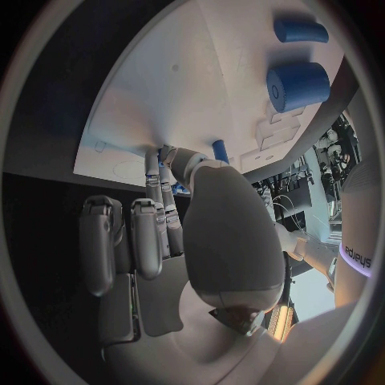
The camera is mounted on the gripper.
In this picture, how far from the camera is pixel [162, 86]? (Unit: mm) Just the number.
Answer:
68
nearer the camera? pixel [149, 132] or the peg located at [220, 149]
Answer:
pixel [149, 132]
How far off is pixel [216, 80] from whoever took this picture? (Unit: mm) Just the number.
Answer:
69
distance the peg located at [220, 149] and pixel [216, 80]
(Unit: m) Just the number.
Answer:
0.073
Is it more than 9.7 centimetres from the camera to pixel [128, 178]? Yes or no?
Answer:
Yes
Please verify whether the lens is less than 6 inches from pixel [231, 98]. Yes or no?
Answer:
Yes
